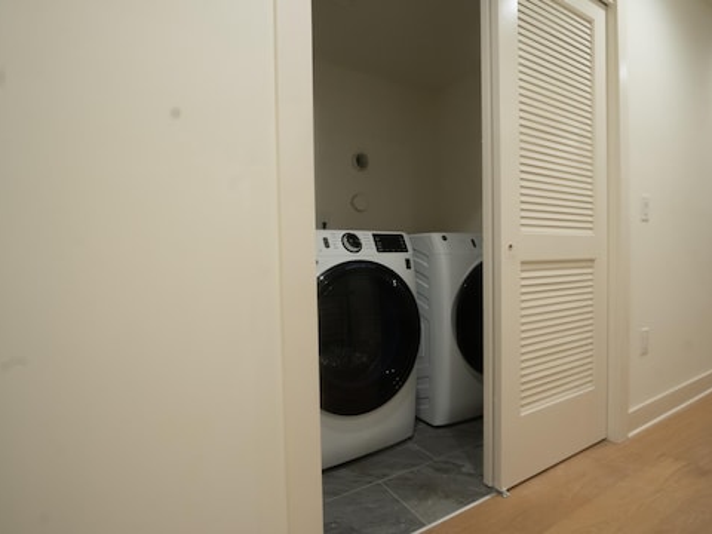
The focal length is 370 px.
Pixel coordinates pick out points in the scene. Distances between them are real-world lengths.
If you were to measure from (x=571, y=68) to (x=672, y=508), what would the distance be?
148 centimetres

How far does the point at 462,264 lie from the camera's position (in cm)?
167

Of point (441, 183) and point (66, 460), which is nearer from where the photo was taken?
point (66, 460)

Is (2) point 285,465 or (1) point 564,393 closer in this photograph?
(2) point 285,465

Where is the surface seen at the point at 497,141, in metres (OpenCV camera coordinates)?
(0.44, -0.39, 1.14)

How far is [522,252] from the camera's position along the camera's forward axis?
47.1 inches

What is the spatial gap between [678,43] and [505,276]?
166 cm

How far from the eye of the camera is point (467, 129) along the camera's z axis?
249 centimetres

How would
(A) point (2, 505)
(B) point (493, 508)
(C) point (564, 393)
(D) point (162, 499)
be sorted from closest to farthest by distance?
(A) point (2, 505), (D) point (162, 499), (B) point (493, 508), (C) point (564, 393)

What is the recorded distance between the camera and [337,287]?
1.32 metres

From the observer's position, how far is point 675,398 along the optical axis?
1.74 meters

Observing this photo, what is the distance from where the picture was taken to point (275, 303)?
0.76 m

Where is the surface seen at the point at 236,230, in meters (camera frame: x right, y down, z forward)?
(-0.23, -0.07, 0.72)

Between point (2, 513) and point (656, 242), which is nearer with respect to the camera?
point (2, 513)

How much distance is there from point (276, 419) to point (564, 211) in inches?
46.8

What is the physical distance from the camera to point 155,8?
66cm

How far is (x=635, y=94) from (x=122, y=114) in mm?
1857

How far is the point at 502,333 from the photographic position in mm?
1156

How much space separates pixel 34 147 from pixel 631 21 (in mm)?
2044

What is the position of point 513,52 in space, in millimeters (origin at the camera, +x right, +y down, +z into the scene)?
(503, -680, 1149)

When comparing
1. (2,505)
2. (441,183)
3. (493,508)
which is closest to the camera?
(2,505)

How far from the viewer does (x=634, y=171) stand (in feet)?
4.94

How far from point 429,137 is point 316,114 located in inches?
36.0
